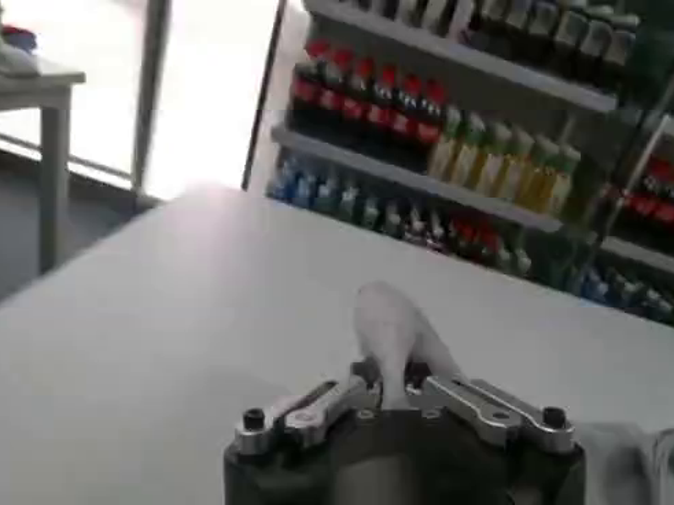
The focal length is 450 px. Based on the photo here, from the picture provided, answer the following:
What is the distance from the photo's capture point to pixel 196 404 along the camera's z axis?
0.276m

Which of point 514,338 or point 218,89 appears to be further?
point 218,89

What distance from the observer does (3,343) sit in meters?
0.278

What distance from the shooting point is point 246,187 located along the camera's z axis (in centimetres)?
127.9

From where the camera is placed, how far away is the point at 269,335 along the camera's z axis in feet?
1.162

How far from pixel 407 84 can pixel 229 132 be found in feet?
3.099

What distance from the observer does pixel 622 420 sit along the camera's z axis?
374mm

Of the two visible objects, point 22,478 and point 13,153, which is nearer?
point 22,478

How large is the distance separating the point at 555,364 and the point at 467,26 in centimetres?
105.2

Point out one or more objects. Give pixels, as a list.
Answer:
- grey fabric [393, 330]

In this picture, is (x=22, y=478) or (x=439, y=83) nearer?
(x=22, y=478)

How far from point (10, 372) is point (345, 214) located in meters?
1.132

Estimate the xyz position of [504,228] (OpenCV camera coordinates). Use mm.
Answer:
(565, -80, 1495)

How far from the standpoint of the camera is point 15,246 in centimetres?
172.2

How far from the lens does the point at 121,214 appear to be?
6.923ft

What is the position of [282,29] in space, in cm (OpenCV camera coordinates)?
(-13.4, -55.3, 113.6)

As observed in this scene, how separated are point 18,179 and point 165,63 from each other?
91.0 centimetres

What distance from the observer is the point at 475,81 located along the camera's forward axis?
4.985 ft
